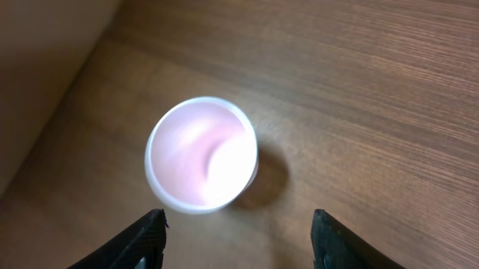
1. For alignment with the pale pink bowl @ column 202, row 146, is a left correction of the hand required? Reply YES or NO.
YES
2. Give the depth of the pale pink bowl relative to the camera.
0.237m
